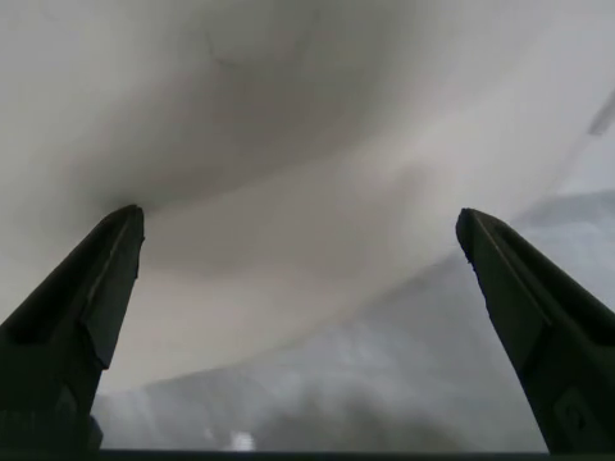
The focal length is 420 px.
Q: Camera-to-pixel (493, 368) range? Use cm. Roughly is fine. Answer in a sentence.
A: I'd say 66cm.
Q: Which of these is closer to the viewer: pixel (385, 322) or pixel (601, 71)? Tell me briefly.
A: Pixel (601, 71).
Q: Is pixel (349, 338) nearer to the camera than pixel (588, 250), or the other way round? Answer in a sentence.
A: Pixel (588, 250) is closer.
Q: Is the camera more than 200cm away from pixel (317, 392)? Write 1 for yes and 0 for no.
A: 0
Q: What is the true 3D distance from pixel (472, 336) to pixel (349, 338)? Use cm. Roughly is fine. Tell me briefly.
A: 20cm or so.
